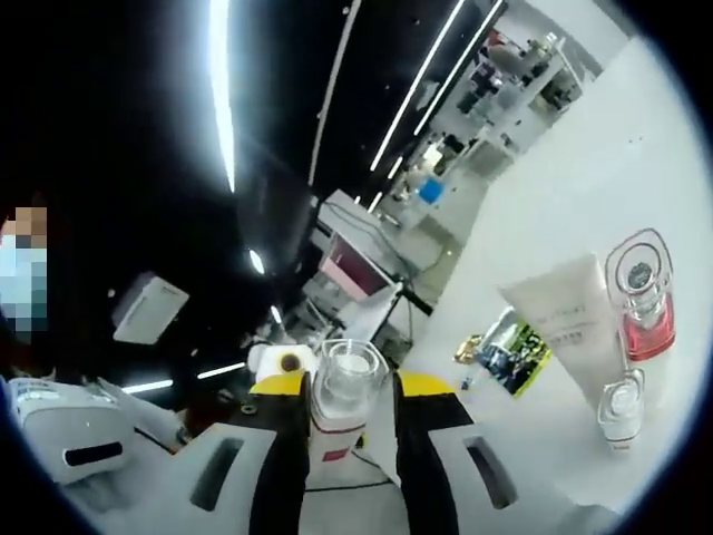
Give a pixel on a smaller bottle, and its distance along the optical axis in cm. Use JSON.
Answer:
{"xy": [340, 418], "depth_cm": 9.4}

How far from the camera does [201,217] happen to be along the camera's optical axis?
232.5cm

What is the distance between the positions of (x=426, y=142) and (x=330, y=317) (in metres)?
4.55

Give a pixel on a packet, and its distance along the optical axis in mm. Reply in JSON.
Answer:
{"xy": [513, 351], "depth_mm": 273}

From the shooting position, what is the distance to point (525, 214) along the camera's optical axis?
1.622 ft

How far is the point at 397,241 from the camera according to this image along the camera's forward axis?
4.03 meters

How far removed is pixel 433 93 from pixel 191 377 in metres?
7.58

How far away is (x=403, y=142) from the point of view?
4566 millimetres

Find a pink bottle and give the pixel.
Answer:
[641,301]

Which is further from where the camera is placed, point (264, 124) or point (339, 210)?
point (339, 210)

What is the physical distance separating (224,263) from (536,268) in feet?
11.89

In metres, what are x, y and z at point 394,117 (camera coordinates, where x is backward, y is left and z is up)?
(-4.038, -0.850, 3.061)

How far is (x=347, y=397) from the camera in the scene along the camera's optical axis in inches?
3.84

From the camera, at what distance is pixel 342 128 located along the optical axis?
3.53m

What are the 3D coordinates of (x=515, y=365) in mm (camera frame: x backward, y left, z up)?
(-251, -225, -134)

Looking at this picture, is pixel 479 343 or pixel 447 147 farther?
pixel 447 147

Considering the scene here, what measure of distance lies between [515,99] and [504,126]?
1.15m

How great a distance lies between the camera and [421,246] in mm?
3716

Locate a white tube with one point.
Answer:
(568, 318)

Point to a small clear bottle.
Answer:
[619, 410]

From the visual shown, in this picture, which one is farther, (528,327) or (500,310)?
(500,310)

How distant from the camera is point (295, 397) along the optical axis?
0.276 ft
